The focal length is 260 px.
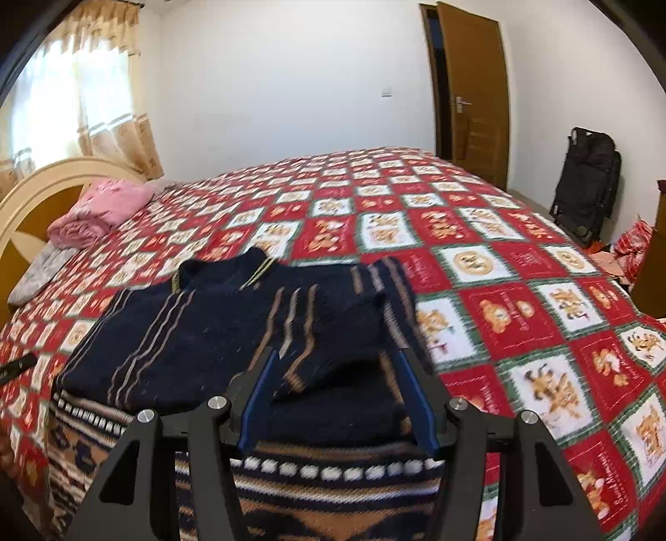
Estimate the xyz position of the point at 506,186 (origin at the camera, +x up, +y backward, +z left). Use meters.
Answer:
(1.055, -2.109, -1.799)

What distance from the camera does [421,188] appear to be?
1.823 feet

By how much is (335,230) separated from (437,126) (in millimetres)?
2212

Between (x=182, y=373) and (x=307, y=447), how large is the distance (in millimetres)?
123

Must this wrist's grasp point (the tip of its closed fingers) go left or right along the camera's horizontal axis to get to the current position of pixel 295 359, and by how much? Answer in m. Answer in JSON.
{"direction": "left", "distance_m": 0.032}

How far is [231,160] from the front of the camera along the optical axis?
1854mm

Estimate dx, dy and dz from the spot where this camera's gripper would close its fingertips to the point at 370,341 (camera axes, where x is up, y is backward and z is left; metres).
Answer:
(-0.001, -0.046, -0.023)

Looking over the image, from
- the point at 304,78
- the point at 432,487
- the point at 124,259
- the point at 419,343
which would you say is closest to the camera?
the point at 432,487

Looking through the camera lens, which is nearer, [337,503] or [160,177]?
[337,503]

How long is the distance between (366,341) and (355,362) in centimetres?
1.6

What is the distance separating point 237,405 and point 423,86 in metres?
2.567

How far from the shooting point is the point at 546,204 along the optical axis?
1654 millimetres

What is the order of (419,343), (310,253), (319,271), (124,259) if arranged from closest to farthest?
1. (419,343)
2. (319,271)
3. (310,253)
4. (124,259)

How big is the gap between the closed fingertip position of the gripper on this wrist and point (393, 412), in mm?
51

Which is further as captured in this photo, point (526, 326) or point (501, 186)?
point (501, 186)

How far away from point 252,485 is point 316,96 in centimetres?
231.0

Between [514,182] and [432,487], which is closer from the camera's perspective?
[432,487]

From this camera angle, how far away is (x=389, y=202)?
0.495 meters

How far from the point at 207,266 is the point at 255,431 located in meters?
0.312

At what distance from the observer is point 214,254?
1.324 feet

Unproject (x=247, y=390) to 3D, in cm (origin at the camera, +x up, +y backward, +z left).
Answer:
(-3.6, -7.9, 3.0)

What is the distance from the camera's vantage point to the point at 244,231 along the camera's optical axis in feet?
1.526

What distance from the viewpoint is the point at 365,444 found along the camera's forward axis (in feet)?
0.450

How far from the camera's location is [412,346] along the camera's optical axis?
180mm

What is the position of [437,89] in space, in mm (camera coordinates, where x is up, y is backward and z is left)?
(1773, -1658, -919)

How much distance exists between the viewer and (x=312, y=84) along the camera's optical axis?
1.615 m

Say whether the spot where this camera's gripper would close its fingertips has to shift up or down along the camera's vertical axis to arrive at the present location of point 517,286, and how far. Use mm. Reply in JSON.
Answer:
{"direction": "up", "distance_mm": 37}
